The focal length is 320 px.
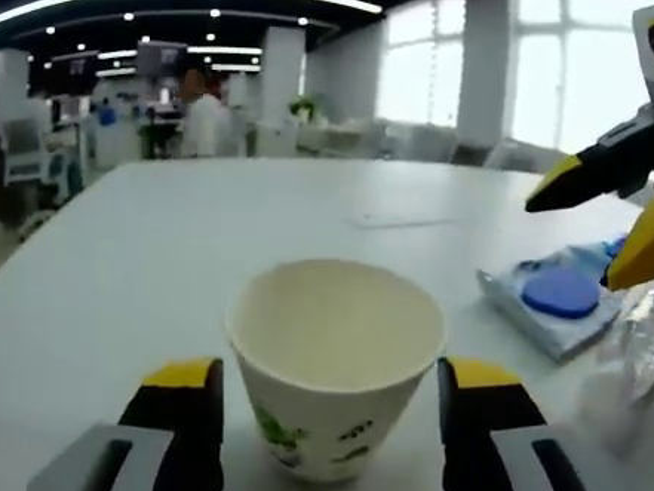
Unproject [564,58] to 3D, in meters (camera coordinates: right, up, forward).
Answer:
(1.996, 1.521, 1.708)

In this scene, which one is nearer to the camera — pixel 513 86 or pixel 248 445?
pixel 248 445

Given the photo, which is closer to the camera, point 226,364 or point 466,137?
point 226,364

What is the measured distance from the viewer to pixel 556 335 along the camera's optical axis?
0.596 feet

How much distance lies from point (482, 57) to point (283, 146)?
2267 millimetres

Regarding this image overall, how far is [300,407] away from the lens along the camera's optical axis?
0.242ft

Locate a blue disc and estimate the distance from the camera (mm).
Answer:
(553, 295), 236 mm

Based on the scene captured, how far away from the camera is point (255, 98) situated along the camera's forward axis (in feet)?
17.249

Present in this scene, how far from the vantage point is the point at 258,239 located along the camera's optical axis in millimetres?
344

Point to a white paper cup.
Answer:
[334,362]

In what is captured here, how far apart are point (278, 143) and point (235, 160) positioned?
2.280 metres

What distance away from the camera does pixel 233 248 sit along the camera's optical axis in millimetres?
316

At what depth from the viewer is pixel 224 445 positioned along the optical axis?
0.118m

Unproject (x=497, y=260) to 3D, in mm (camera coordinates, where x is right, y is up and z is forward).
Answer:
(202, -20, 336)

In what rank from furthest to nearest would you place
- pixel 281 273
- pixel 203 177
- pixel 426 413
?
pixel 203 177, pixel 426 413, pixel 281 273

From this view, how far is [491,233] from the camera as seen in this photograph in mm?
428

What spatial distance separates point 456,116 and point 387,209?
312.3 cm

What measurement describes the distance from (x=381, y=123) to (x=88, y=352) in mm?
3004

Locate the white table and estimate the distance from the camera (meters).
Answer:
[125,266], 0.252 meters

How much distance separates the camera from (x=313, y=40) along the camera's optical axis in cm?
546.9
